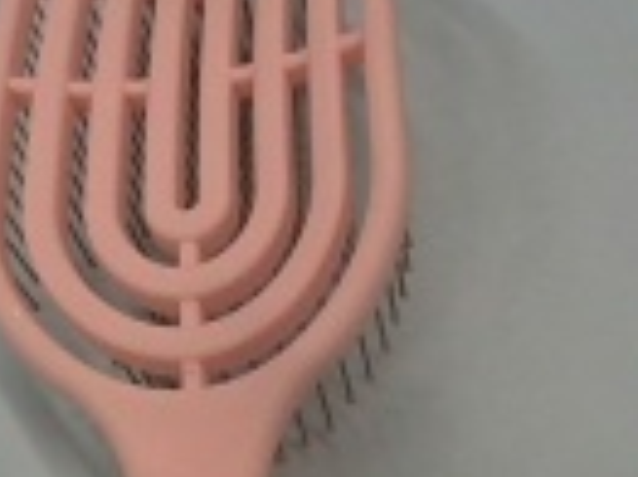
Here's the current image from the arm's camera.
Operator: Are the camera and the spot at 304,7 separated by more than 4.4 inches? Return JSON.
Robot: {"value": true}
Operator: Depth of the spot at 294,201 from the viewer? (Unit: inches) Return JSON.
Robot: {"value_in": 6.7}
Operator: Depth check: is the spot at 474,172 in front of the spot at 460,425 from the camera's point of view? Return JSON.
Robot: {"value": false}
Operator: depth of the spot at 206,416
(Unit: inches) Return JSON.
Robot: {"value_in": 6.1}
